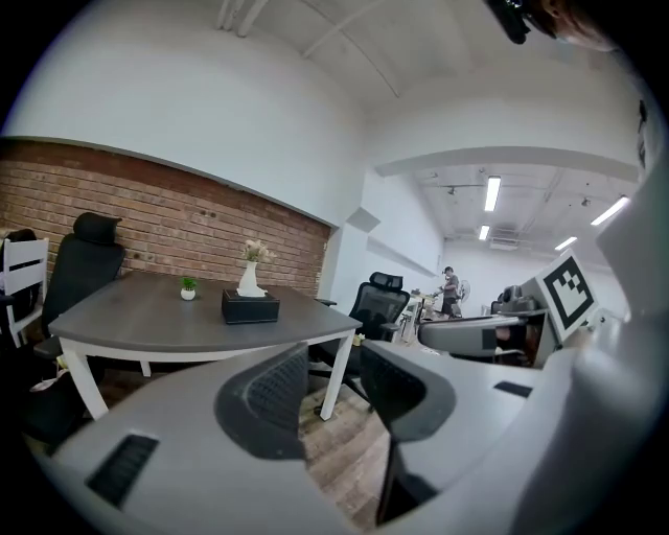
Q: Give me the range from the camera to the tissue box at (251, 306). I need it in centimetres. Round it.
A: 53 cm
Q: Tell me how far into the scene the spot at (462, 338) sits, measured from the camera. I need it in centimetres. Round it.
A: 11 cm
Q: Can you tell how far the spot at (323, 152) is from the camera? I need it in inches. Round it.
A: 49 in
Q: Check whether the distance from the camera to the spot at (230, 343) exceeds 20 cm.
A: yep
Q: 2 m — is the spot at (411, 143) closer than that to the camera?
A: yep
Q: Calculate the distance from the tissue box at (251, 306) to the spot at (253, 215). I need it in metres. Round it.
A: 0.83 m
